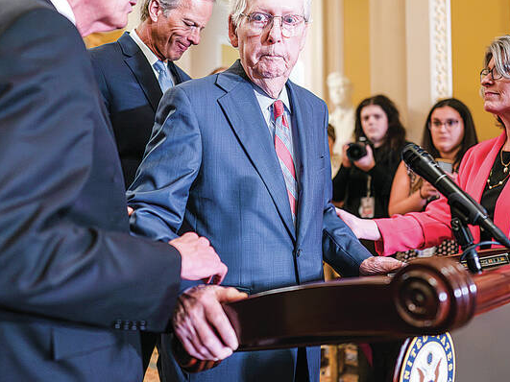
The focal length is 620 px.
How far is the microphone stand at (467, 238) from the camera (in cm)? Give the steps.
Opposite edges: (456, 208), (474, 273)
Physical size ≈ 12.9 cm
Size in the image = √((474 − 456)² + (273 − 208)²) = 67 px
Distance = focal length × physical size ÷ size in the image = 620 × 12.9 ÷ 67 = 119.4 cm
